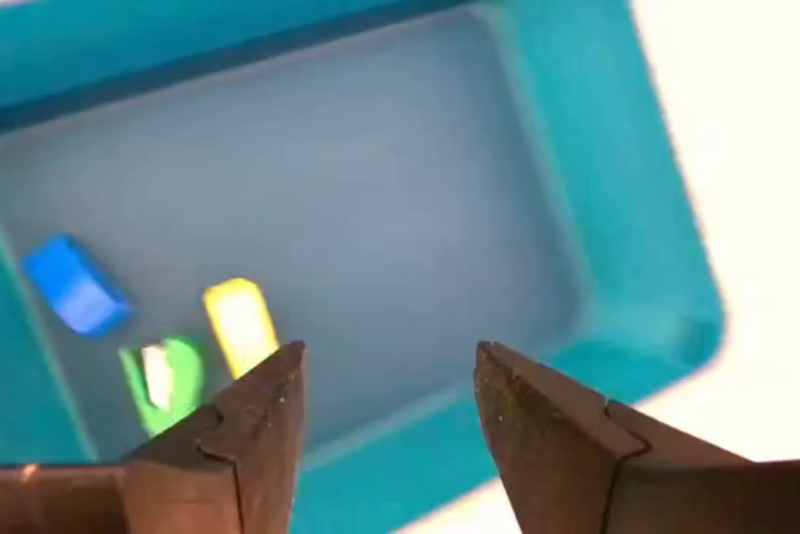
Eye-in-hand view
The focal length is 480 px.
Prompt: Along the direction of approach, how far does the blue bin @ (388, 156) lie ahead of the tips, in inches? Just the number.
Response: 4.9

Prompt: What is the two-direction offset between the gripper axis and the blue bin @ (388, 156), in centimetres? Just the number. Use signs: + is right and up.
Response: (+1.1, +3.0)

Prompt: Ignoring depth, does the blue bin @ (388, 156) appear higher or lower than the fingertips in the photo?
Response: higher

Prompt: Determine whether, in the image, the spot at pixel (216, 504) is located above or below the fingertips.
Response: below

